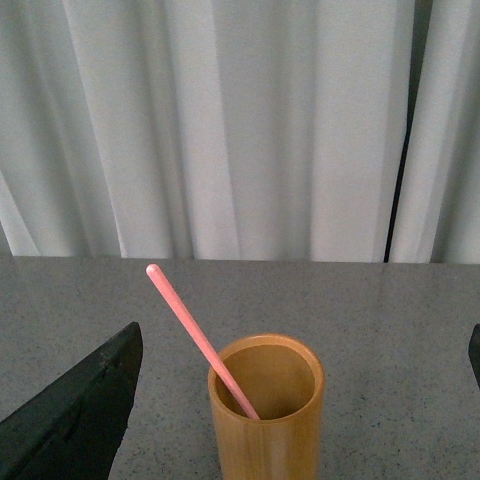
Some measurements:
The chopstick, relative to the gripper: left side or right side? left
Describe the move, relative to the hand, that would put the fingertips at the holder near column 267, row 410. left 0.7 centimeters, down 22.7 centimeters, forward 15.1 centimeters
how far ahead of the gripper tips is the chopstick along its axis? 12.2 centimeters
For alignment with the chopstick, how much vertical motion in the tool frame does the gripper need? down 11.5 centimeters
